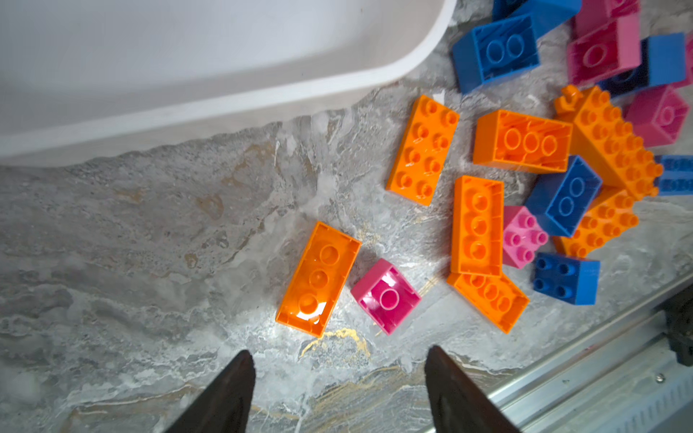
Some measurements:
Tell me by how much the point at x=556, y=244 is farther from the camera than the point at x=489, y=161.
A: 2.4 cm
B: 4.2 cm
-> B
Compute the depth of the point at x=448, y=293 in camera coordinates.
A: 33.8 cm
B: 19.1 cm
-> B
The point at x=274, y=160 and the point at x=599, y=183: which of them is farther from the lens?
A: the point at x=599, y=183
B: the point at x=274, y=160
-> A
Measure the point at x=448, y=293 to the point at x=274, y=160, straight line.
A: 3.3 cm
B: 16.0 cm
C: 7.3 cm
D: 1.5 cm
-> B
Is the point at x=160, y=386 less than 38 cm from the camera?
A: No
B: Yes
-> B
